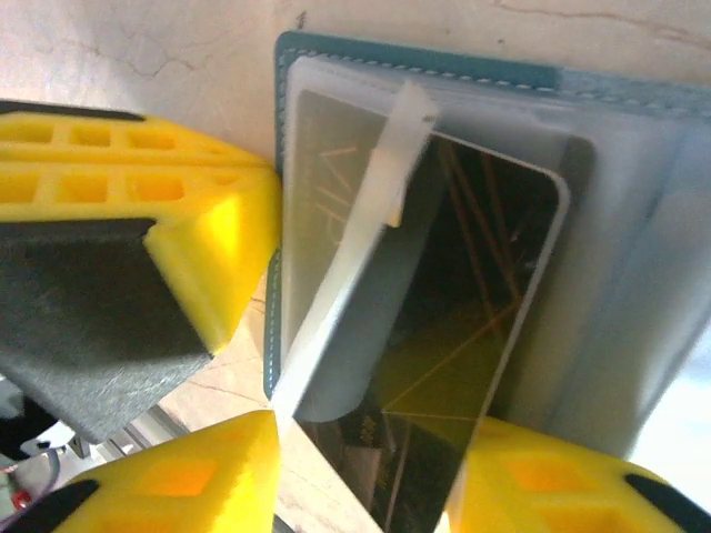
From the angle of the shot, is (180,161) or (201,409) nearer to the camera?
(180,161)

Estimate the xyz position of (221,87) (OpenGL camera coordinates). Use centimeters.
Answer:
(-3.3, 4.6, -11.2)

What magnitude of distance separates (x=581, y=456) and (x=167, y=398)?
18.0cm

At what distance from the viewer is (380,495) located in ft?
0.302

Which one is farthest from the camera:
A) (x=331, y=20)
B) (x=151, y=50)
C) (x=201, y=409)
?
(x=201, y=409)

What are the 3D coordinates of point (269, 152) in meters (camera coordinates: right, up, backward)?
(-0.020, 0.029, -0.109)

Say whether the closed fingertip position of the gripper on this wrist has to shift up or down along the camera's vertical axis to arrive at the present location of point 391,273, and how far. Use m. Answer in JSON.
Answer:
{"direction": "up", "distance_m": 0.034}

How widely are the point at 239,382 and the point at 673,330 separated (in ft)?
0.424

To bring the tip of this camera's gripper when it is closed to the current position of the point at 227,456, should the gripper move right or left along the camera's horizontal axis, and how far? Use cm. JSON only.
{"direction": "left", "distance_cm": 2.2}

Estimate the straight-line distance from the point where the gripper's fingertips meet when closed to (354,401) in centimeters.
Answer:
0.6

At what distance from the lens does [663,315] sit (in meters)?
0.067

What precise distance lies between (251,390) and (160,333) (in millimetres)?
74

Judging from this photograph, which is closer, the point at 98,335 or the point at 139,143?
the point at 98,335

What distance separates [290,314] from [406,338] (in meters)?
0.036

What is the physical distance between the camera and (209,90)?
0.115m

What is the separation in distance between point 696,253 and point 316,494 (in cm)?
13.2

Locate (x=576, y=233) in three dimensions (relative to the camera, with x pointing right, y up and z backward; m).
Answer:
(0.035, 0.005, -0.068)

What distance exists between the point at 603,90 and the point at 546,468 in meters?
0.059

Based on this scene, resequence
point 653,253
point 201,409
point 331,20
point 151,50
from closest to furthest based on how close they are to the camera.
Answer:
point 653,253 → point 331,20 → point 151,50 → point 201,409

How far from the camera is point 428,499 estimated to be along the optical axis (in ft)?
0.274

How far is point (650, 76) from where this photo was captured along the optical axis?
0.059m

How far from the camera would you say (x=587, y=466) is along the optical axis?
2.58 inches

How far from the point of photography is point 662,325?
68mm

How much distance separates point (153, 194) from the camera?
0.286ft

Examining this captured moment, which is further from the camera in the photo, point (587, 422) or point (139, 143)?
point (139, 143)

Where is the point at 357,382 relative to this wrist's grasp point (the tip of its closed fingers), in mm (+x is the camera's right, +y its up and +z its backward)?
(0, 11, -1)

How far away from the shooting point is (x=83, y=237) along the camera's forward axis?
6.6cm
